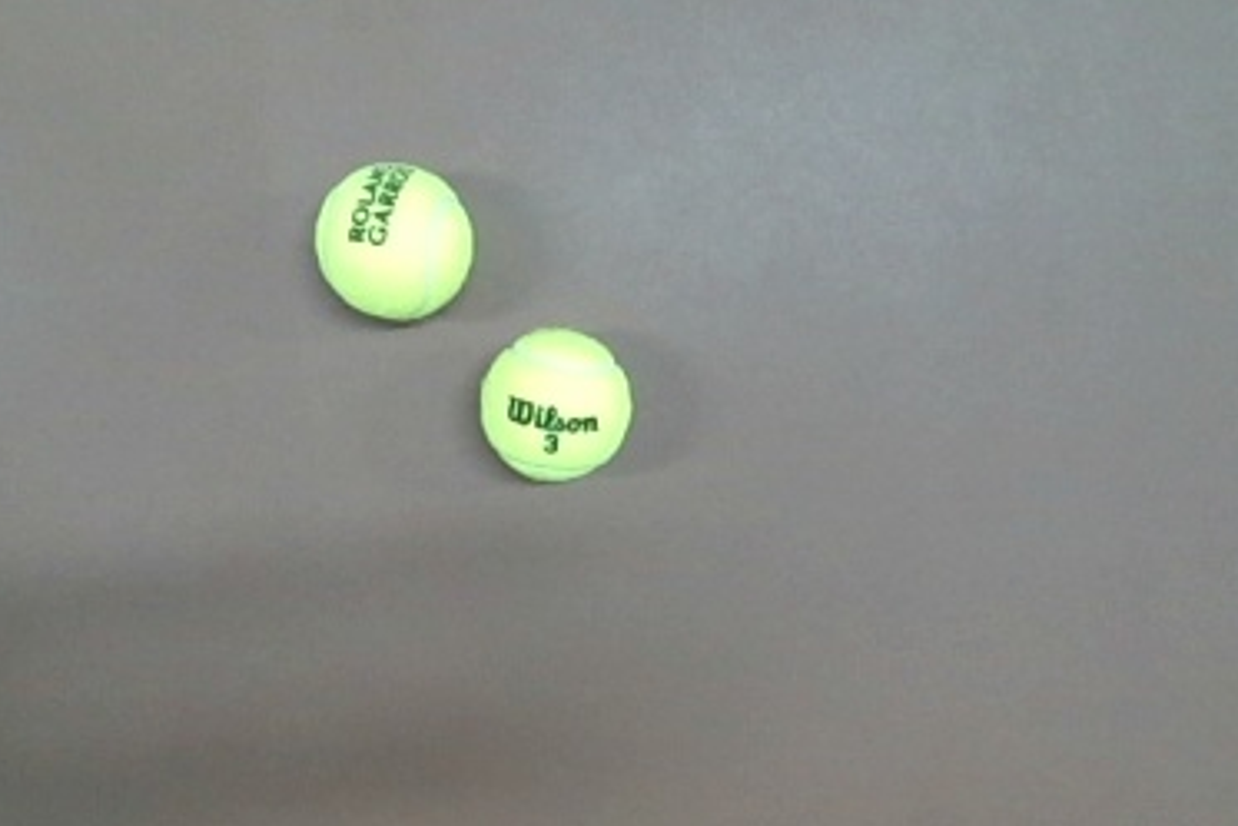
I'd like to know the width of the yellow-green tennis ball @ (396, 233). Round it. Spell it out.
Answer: seven centimetres
